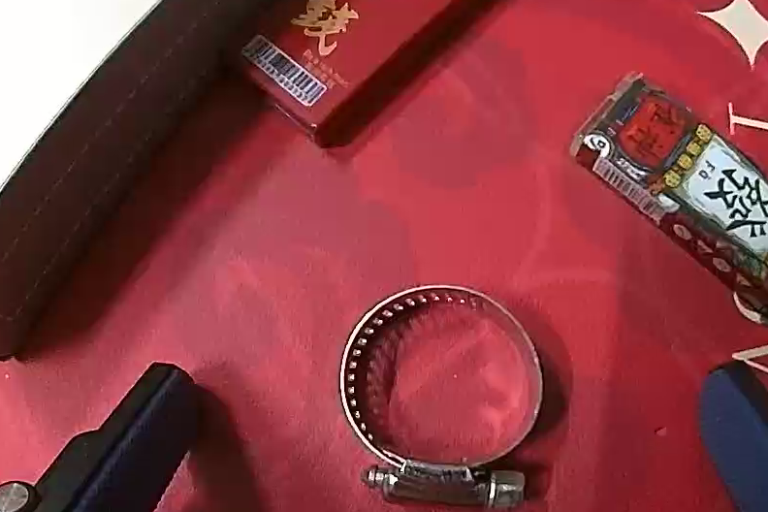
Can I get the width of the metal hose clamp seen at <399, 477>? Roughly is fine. About 0.04 m.
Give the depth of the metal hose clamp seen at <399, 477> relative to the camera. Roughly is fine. About 0.10 m.
